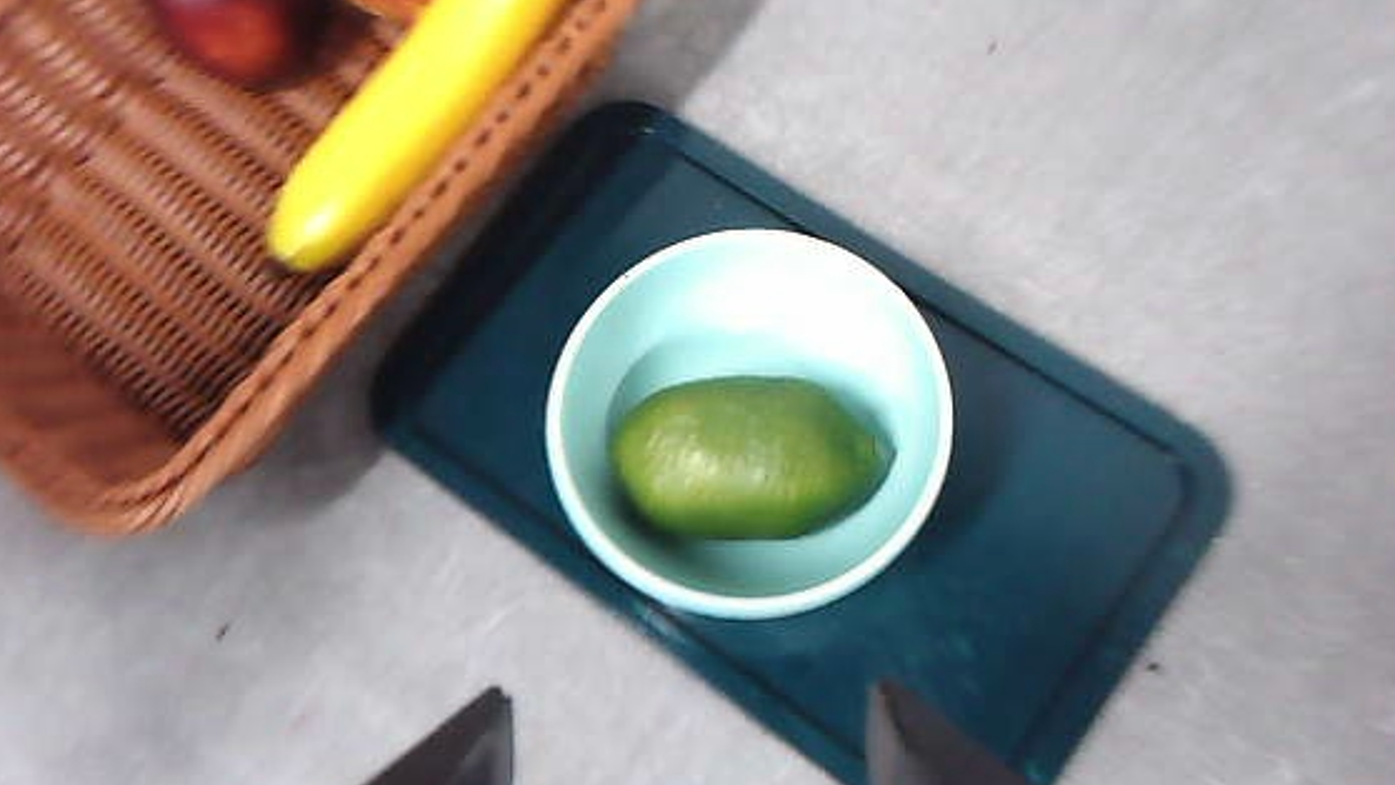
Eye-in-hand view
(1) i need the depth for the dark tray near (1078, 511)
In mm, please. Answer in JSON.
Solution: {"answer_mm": 373}
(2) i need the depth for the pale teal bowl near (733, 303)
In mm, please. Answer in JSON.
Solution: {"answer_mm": 372}
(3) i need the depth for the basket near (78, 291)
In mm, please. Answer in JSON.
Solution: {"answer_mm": 426}
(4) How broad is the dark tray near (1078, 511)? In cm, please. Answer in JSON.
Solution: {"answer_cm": 16.0}
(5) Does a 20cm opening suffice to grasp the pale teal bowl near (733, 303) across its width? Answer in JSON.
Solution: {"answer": true}
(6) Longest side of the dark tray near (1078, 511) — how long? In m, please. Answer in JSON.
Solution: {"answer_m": 0.268}
